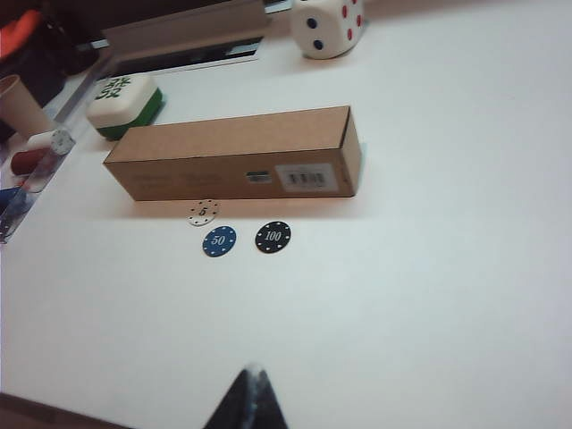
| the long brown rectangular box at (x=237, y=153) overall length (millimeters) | 296 |
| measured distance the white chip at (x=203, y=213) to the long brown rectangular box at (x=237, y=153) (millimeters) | 96 |
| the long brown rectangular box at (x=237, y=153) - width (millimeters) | 91 |
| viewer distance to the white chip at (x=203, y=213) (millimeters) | 470 |
